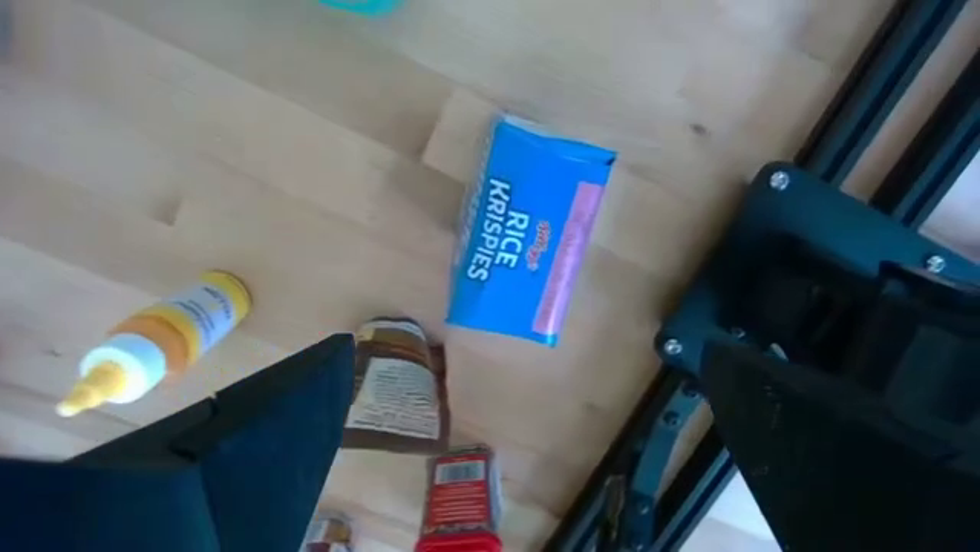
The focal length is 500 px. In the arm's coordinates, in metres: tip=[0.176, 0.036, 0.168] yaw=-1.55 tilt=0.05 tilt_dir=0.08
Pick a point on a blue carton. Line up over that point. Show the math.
Blue carton: pixel (530, 250)
Going straight down, the gripper lands at: (520, 274)
Gap right in the picture ≈ 0.003 m
Gap up in the picture ≈ 0.008 m
Picture right, in the arm's axes = (cos(yaw), sin(yaw)) = (cos(-1.55), sin(-1.55)) = (0.021, -1.000)
Picture up, in the arm's axes = (-sin(yaw), cos(yaw)) = (1.000, 0.021)
Move = gap right × picture right + gap up × picture up = 0.003 × (0.021, -1.000) + 0.008 × (1.000, 0.021) = (0.008, -0.003) m
Goal = tip + move = (0.176, 0.036) + (0.008, -0.003) = (0.184, 0.033) m
Distance to move = √(0.008² + (-0.003)²) = 0.009 m
Lined up before moving (within 0.02 m)? 0.009 < 0.02, so yes
